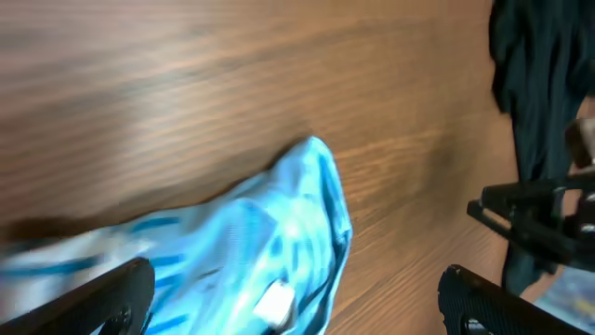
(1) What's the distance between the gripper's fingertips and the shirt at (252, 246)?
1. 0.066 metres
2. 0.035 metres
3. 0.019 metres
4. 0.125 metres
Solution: 4. 0.125 metres
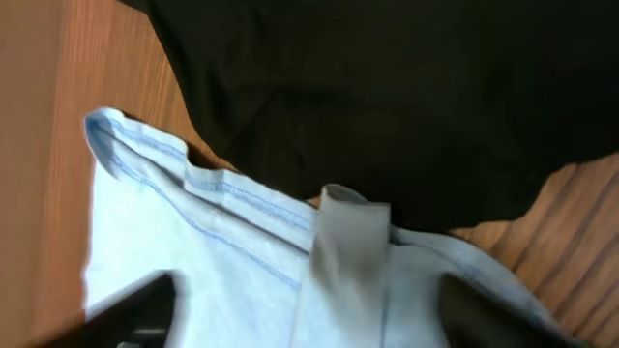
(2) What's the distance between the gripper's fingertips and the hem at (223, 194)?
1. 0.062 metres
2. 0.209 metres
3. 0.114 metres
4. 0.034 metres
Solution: 3. 0.114 metres
